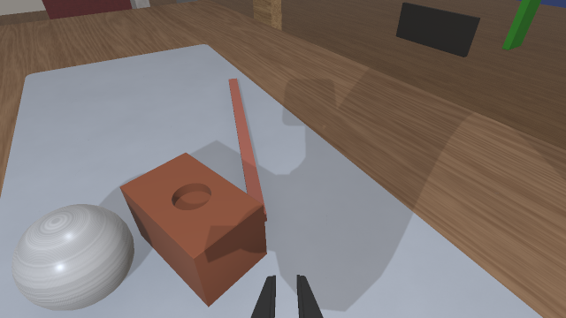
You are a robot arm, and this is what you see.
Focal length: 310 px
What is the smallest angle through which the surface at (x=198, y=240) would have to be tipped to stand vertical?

90°

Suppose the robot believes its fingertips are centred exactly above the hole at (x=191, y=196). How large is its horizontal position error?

0.090 m

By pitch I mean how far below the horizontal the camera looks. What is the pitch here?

38°

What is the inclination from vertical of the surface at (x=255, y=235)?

0°

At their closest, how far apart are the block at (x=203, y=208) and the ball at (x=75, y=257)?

0.008 m

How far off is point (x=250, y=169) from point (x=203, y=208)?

0.094 m

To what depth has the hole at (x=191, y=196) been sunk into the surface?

0.007 m

